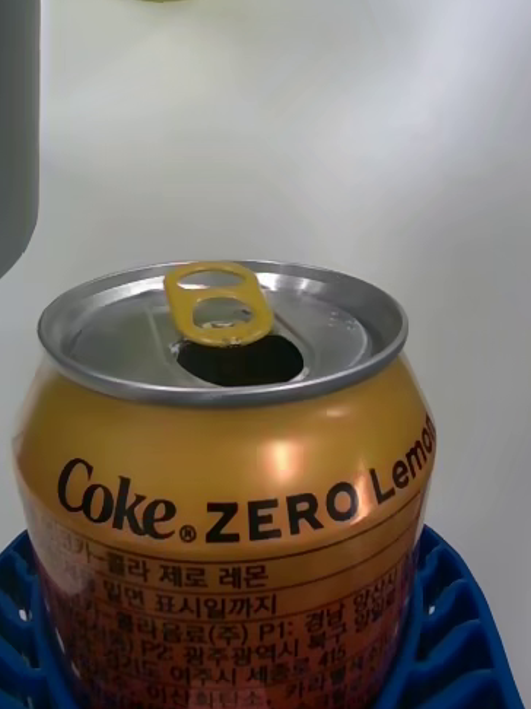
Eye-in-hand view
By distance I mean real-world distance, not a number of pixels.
The segment joining the spot at x=311, y=134 and the spot at x=57, y=8 has a length of 23.2 centimetres.
Straight-line distance, the spot at x=397, y=120 to the spot at x=524, y=406: 26.3 centimetres.
Of the spot at x=57, y=8 and the spot at x=2, y=457, the one sitting further away is the spot at x=57, y=8.
